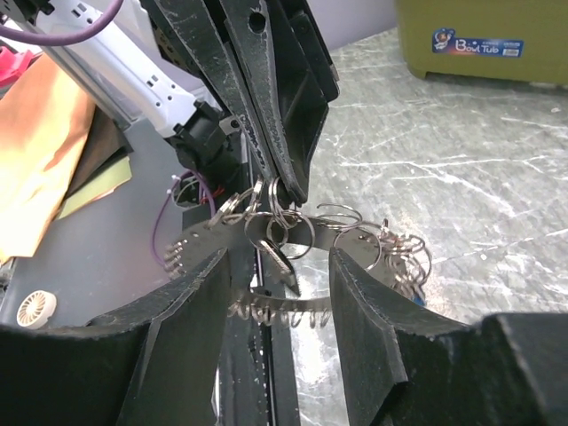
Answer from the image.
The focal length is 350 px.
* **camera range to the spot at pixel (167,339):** 74mm
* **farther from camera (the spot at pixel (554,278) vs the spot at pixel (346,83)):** the spot at pixel (346,83)
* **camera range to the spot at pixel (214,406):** 417mm
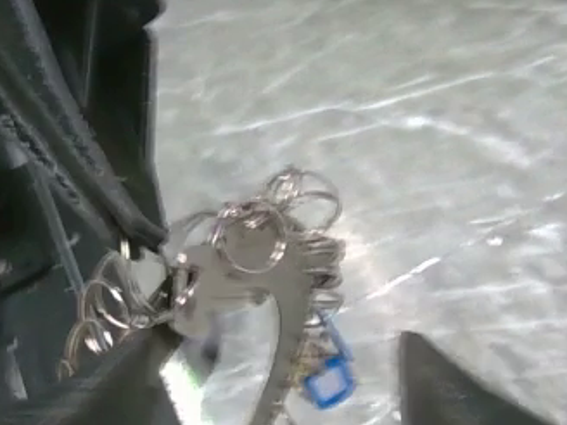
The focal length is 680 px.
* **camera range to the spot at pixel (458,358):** 446mm
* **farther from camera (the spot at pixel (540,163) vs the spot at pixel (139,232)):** the spot at pixel (540,163)
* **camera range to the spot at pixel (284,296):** 205mm
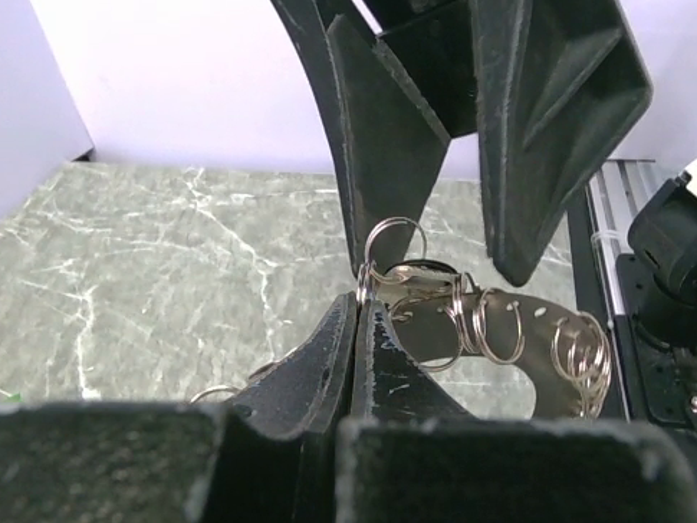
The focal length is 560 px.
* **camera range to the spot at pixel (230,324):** 566mm
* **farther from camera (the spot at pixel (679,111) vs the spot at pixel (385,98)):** the spot at pixel (679,111)
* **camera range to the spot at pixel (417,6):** 174mm
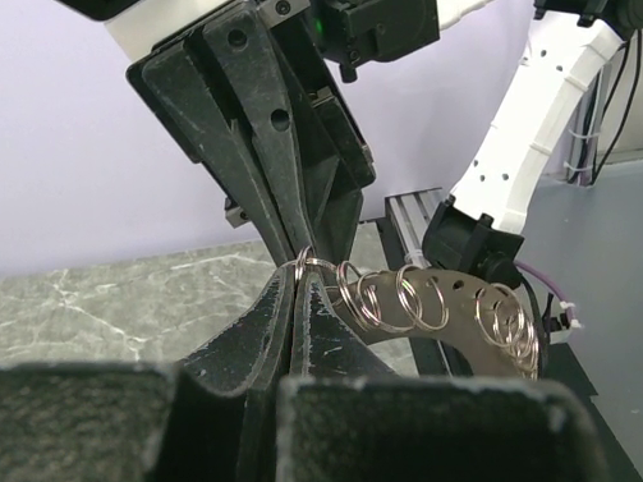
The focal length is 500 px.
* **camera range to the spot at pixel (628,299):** 565mm
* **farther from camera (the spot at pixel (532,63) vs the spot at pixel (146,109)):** the spot at pixel (146,109)
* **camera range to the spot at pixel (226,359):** 83mm
